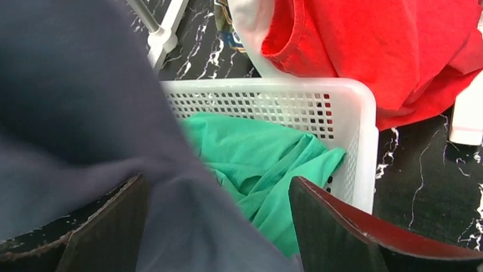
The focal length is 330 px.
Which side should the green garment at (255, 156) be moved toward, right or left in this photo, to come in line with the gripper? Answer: left
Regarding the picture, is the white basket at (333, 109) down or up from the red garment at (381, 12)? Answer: down
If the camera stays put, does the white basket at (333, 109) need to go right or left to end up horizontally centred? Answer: left
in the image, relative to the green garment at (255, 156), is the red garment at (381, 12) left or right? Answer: right
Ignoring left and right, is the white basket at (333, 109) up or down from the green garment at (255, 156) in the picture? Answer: up
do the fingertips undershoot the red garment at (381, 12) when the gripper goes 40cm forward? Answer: no
